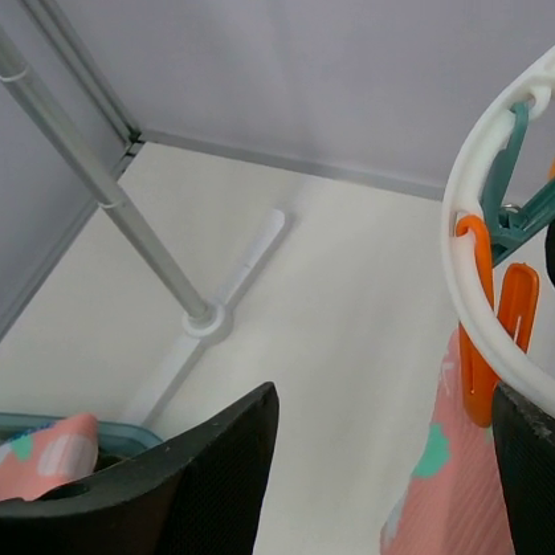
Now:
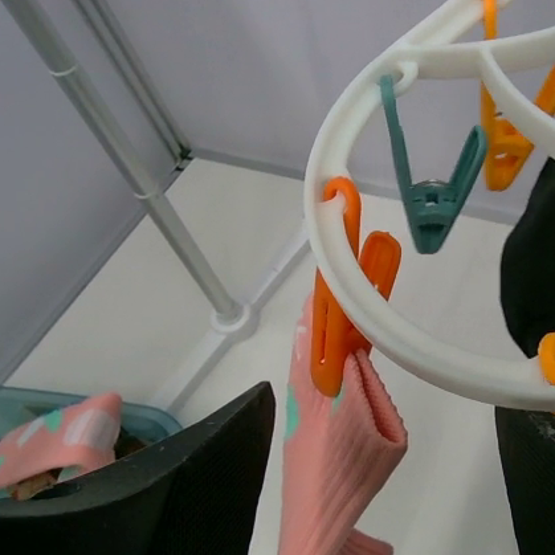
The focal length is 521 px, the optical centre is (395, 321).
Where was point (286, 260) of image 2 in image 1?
[259, 255]
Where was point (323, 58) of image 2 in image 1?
[290, 39]
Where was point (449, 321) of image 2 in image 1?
[433, 315]
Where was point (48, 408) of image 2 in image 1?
[14, 432]
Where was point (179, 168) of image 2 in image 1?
[130, 154]
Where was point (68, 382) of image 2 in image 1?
[29, 396]
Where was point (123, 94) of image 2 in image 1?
[63, 74]
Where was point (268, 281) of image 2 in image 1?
[240, 279]
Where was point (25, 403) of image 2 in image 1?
out of view
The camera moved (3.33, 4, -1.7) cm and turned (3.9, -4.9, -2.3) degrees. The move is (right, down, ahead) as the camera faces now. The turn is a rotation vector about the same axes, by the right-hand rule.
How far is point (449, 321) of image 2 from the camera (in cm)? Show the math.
Same point in image 1: (433, 315)
Lens distortion: small
With the camera's turn undone = (433, 315) rotated by (-3.9, 4.9, 2.3) degrees = (478, 353)
Disparity in y = 353 - 321 = 32 px
Pixels from centre = 353 - 321 = 32 px
Depth = (focal length * move down - pixels from centre * move ahead) / disparity = (521 * 4 - 32 * (-1.7)) / 32 = (2084 - (-54.4)) / 32 = 2138.4 / 32 = 66.8 cm
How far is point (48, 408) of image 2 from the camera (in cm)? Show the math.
Same point in image 1: (14, 432)
Lens distortion: too large to triangulate
Depth: about 60.1 cm
